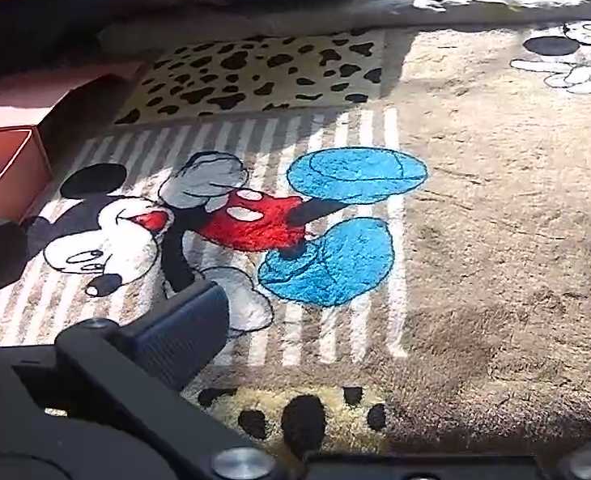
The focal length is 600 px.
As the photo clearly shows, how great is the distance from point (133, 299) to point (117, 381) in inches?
14.96

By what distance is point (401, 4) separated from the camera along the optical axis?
714mm

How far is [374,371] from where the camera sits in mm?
357

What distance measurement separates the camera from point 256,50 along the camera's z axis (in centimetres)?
73.2

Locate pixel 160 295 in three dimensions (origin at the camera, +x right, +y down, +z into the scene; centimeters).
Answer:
(-10.1, 4.3, 44.1)

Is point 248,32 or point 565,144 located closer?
point 565,144

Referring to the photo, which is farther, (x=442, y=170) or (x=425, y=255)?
(x=442, y=170)

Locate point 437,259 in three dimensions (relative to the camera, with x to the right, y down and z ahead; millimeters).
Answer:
(98, 14, 413)

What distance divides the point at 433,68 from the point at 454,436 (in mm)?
428

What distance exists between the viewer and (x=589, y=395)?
309mm

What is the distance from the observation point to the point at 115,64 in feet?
2.624

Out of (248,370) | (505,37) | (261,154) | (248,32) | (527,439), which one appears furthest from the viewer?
(248,32)

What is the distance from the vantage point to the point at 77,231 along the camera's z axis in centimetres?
51.5

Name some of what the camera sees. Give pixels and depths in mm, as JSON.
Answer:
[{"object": "orange box", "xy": [16, 153], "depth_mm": 531}]

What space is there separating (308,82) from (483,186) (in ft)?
0.871

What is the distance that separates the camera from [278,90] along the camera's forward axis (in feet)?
2.120

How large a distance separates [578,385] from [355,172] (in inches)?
10.33

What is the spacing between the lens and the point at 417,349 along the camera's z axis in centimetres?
36.3
